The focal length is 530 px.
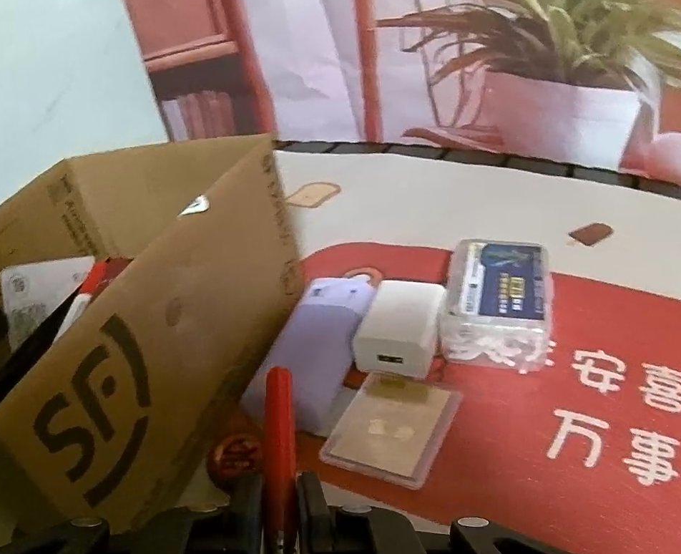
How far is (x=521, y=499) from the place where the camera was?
18.6cm

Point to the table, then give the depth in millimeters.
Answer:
(626, 503), 175 millimeters

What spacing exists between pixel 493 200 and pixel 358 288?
171mm

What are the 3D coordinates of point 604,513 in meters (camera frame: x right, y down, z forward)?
(0.105, 0.086, 0.174)

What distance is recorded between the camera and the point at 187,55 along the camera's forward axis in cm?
59.9

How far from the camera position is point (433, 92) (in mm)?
498

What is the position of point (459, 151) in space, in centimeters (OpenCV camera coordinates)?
(11.5, -12.2, 49.7)

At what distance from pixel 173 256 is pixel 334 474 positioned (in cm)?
10.9

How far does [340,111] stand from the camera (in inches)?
22.04

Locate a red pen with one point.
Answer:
(280, 431)

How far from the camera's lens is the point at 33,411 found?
0.133m

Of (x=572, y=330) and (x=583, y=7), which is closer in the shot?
(x=572, y=330)

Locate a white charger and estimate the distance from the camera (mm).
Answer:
(394, 335), 245 mm

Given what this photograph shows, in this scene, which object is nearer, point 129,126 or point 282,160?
point 282,160

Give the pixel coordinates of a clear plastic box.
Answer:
[501, 303]

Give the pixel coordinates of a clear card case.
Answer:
(394, 431)

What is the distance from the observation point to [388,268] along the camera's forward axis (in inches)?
13.11

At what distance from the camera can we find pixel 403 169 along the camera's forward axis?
462mm

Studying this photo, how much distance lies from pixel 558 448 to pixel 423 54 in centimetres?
39.4

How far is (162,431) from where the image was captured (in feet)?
0.629

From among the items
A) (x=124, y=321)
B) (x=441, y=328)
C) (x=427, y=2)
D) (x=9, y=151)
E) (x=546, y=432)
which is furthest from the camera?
(x=9, y=151)

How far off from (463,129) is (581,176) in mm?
128
